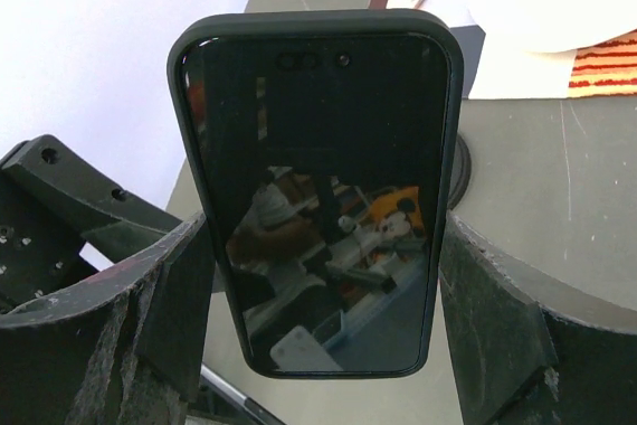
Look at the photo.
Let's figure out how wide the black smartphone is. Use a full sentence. A grasp on the black smartphone requires a jaw opening of about 7.3 centimetres.
